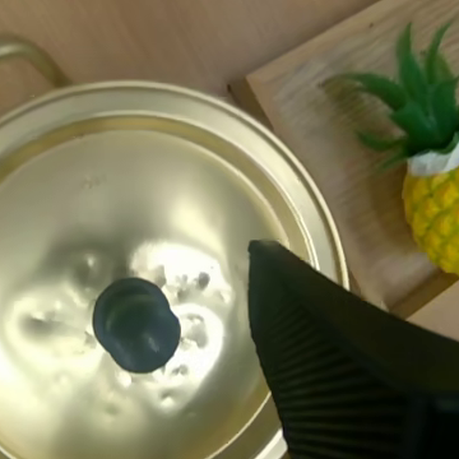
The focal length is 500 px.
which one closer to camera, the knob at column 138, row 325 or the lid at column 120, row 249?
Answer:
the knob
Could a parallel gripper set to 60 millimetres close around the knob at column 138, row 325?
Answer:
yes
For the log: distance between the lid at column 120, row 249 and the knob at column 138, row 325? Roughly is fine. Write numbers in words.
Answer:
thirty-three millimetres
